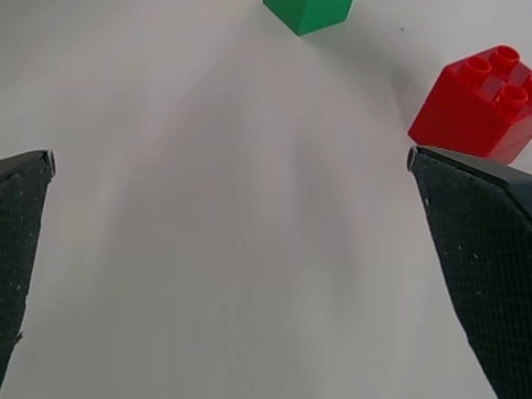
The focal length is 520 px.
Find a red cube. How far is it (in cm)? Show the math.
Position in the image: (485, 106)
Edges: (437, 76), (528, 141)
Size in pixels = sqrt((528 - 437)**2 + (141 - 76)**2) = 112 px
True size ~ 4.2 cm
Depth = focal length * true size / size in pixels = 520 * 4.2 / 112 = 19.5 cm
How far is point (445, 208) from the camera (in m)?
0.09
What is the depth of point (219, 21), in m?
0.26
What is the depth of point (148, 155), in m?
0.20
